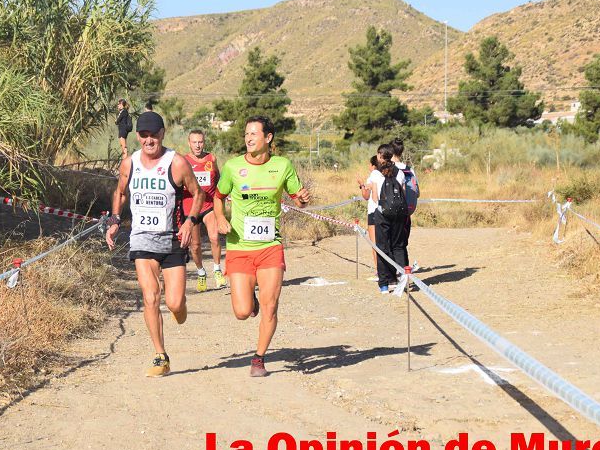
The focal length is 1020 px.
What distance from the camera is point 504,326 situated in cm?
1043

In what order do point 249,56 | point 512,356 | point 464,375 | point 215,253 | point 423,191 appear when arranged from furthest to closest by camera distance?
point 249,56
point 423,191
point 215,253
point 464,375
point 512,356

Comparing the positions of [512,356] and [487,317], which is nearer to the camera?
[512,356]

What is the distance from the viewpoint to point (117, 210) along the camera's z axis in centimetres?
776

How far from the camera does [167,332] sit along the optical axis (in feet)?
32.7

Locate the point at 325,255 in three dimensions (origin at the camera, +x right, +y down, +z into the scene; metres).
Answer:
(0.43, 0.52, 17.39)

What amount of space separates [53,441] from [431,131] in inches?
1999

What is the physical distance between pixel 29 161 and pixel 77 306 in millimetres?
1630

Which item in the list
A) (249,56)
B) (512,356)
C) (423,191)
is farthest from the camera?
(249,56)

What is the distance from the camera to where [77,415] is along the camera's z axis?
6.54m

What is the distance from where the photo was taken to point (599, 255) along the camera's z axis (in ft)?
43.9

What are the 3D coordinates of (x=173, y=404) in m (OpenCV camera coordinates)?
(-0.85, 1.21, 6.85)

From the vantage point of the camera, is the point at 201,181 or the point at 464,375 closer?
the point at 464,375

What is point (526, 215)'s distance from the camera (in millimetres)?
21240

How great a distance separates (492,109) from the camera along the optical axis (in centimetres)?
5957

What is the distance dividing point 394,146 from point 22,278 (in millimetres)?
5292

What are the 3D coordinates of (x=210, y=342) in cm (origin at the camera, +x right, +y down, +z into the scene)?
(-83, 109, 941)

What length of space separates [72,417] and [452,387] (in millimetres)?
2684

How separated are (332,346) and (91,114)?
28.6ft

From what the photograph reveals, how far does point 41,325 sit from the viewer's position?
28.3ft

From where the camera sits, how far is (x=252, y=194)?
7720mm

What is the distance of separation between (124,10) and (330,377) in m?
10.2

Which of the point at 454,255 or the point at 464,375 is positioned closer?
the point at 464,375
